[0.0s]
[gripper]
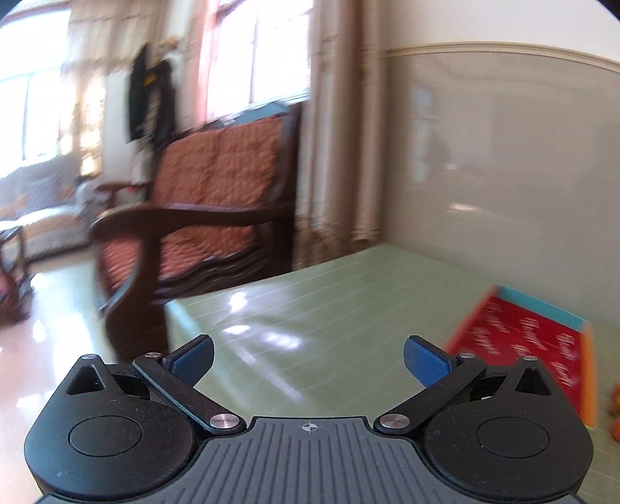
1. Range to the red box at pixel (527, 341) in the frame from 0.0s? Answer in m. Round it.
0.32 m
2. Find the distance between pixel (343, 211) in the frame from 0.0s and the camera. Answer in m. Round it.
0.74 m
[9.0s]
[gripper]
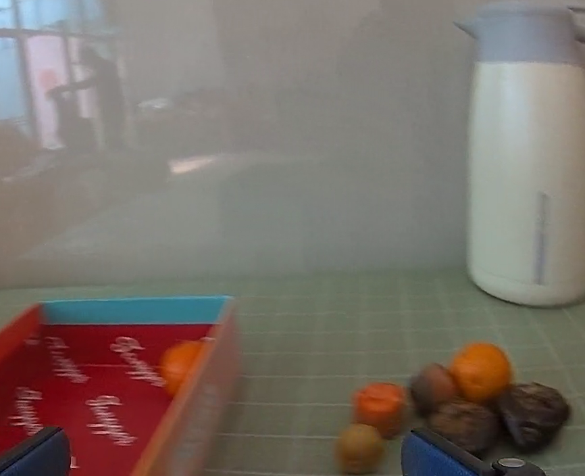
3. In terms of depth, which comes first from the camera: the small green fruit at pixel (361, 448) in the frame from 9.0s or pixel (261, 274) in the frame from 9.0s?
the small green fruit at pixel (361, 448) in the frame from 9.0s
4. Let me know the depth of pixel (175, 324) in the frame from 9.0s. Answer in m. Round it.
0.36 m
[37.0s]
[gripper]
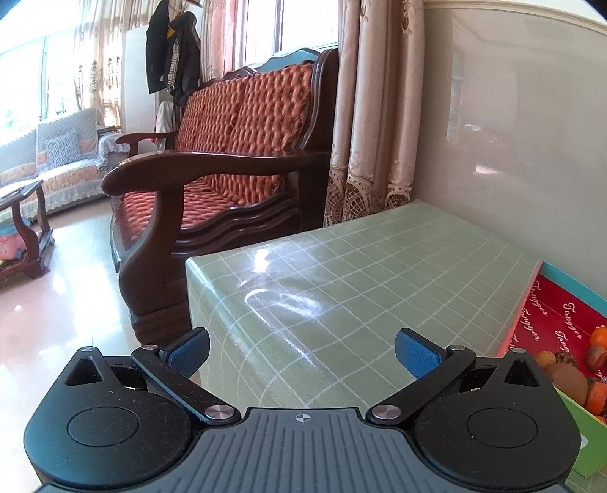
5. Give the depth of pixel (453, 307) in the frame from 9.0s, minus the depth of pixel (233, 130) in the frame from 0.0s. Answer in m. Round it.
-0.62 m
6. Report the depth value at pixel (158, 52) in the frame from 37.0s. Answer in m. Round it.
1.51 m
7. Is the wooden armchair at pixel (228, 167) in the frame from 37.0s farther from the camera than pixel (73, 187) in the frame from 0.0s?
no
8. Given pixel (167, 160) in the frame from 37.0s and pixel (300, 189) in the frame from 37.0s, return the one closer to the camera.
pixel (167, 160) in the frame from 37.0s
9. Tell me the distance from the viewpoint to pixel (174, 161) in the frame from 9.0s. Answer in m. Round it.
0.57 m
